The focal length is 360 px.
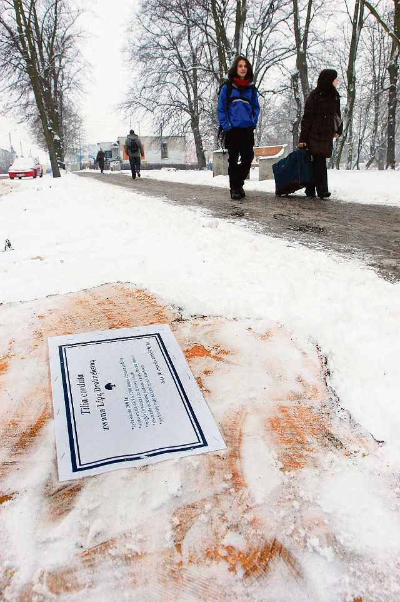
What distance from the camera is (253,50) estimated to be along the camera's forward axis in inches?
738

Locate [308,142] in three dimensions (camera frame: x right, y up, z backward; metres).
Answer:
(1.62, 2.37, -5.45)

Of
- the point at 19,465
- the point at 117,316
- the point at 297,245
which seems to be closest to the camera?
the point at 19,465

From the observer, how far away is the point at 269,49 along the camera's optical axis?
18.4 metres

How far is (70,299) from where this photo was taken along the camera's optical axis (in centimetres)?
219

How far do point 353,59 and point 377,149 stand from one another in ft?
53.1

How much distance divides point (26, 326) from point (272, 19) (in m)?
21.6

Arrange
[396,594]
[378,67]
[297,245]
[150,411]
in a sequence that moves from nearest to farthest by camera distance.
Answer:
[396,594], [150,411], [297,245], [378,67]

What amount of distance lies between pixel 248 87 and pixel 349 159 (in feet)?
95.3

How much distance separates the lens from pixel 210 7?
655 inches

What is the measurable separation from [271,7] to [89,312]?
68.0 feet

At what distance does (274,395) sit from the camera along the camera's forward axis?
56.1 inches

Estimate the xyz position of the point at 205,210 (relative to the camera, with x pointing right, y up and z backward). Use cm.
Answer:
(7, 119, -482)

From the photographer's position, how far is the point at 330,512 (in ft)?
3.25

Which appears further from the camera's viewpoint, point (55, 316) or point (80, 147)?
point (80, 147)

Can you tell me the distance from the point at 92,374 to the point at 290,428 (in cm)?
82

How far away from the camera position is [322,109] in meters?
5.33

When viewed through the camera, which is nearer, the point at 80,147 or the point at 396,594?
the point at 396,594

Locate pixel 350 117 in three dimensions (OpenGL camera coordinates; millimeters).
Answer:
(7250, 8796, -17469)

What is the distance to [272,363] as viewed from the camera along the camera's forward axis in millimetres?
1596

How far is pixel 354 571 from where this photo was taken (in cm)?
87

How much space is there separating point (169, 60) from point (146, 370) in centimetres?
2204

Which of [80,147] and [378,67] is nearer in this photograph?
[378,67]
